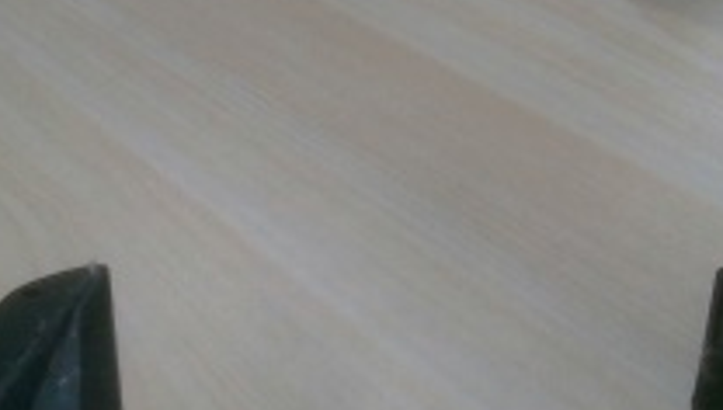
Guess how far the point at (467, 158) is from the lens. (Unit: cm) 20.2 centimetres
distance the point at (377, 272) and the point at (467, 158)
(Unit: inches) 1.7 inches
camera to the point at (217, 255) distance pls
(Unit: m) 0.187 metres
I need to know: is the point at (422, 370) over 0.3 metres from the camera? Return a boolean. False
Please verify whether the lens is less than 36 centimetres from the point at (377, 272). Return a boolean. True
